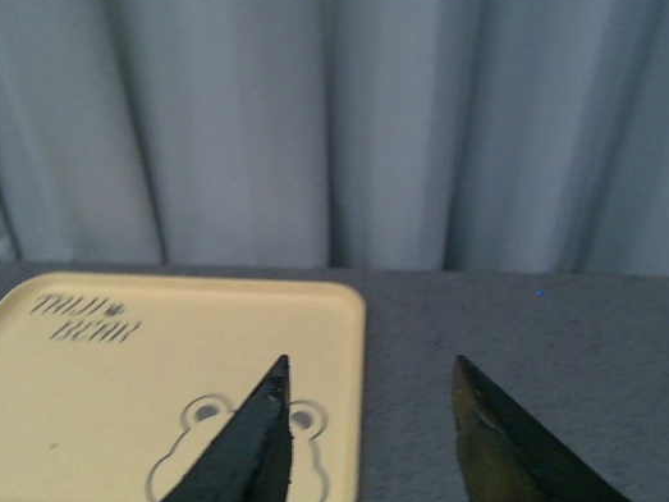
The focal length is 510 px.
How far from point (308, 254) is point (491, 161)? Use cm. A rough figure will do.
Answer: 19
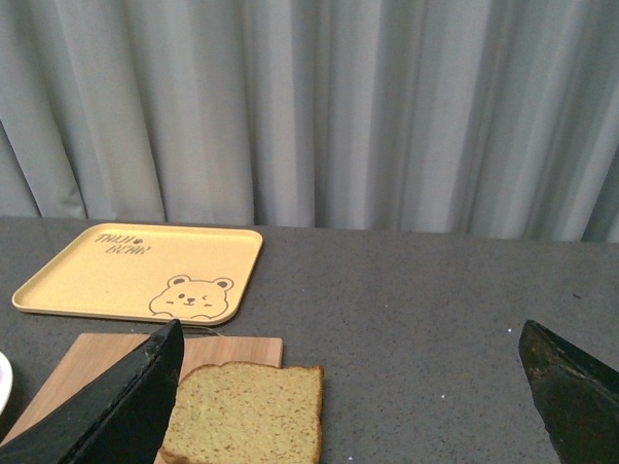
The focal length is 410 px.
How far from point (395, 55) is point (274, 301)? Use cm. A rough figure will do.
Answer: 41
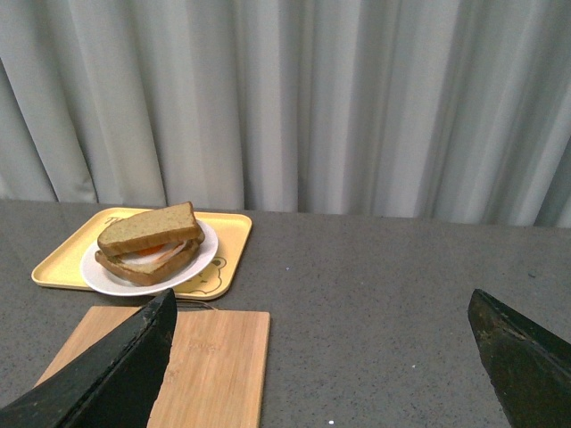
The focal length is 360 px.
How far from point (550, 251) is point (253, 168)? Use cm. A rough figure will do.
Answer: 56
